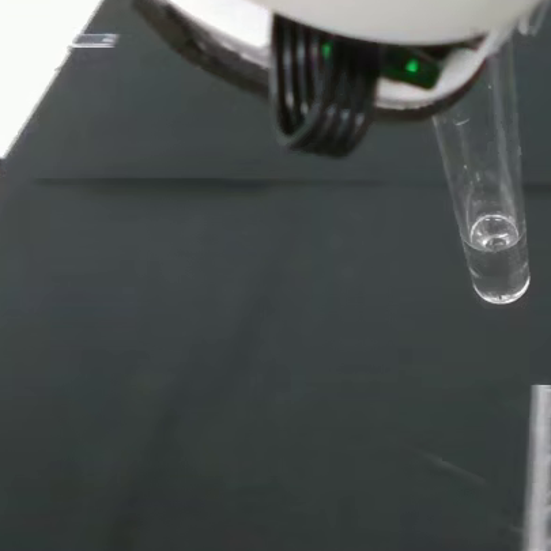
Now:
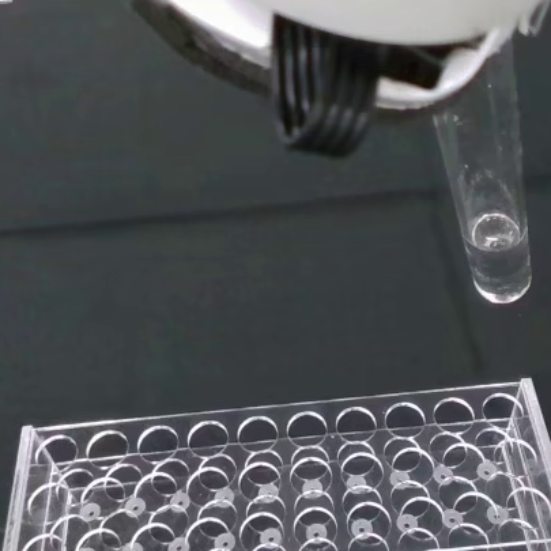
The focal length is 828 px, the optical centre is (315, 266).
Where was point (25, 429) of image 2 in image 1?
[540, 389]
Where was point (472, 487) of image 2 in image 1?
out of view
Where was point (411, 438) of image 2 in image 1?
out of view
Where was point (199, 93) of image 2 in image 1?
out of view
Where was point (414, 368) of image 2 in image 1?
out of view
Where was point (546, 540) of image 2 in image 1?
out of view
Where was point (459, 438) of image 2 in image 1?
out of view
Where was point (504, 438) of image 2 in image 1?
out of view
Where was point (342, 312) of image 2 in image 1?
out of view
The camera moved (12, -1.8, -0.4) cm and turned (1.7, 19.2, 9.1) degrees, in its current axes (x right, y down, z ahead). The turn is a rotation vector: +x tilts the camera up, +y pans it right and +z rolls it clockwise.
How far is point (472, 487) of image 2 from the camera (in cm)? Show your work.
Same point in image 1: out of view, so can't triangulate
Depth by eye ~ 44.8 cm
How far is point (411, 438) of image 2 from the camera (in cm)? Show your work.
Same point in image 1: out of view, so can't triangulate
Depth by eye ~ 46.8 cm
